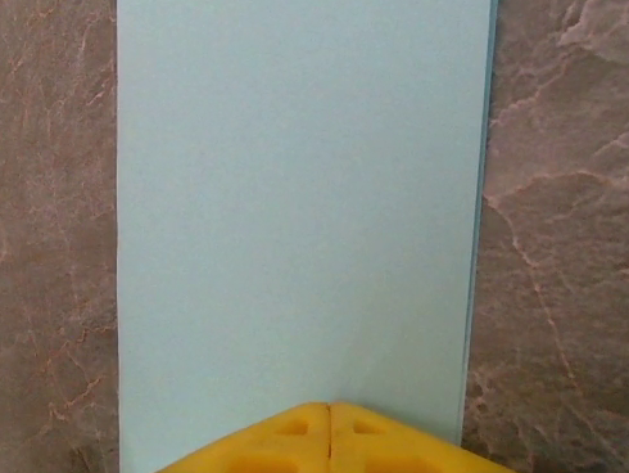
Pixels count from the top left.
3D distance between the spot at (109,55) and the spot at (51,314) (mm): 69
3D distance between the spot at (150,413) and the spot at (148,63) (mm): 73
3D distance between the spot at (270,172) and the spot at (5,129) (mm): 106
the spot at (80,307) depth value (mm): 125
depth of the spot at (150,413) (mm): 108
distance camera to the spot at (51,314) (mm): 135
